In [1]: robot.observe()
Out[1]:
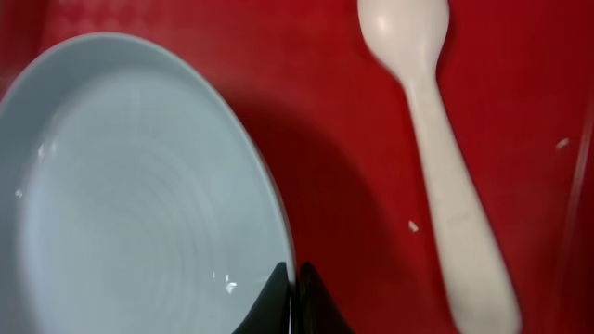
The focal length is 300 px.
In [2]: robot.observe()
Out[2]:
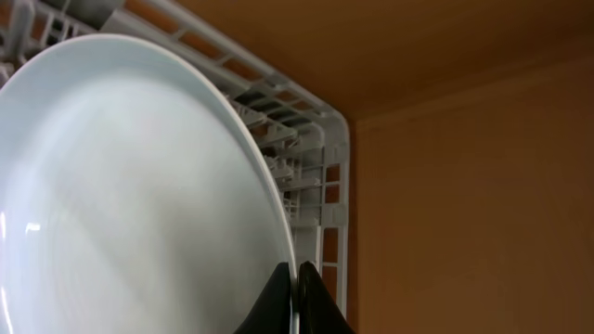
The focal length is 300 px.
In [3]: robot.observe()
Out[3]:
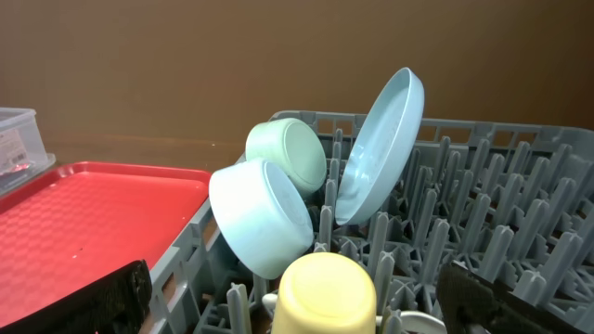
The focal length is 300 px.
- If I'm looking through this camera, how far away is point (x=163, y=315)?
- roughly 7.9 inches
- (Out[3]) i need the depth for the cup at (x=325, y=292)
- roughly 6.7 inches
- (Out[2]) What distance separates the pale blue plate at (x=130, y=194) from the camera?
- roughly 5.3 inches
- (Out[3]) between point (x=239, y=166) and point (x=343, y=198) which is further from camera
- point (x=343, y=198)
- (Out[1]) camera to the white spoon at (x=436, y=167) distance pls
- roughly 4.8 inches
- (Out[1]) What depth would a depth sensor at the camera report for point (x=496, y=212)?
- roughly 4.6 inches
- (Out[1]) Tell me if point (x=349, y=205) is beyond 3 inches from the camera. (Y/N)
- Y
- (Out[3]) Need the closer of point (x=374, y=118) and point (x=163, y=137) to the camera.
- point (x=374, y=118)
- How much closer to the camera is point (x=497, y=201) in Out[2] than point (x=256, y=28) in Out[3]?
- 3.2 inches
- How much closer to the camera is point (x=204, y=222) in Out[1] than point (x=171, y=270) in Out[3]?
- 3.3 inches
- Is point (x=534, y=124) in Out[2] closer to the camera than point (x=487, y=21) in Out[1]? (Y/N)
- N
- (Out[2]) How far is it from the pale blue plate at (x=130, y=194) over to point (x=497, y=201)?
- roughly 20.5 inches
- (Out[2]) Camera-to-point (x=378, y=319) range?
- roughly 21.3 inches
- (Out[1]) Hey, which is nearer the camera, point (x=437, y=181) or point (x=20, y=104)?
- point (x=437, y=181)
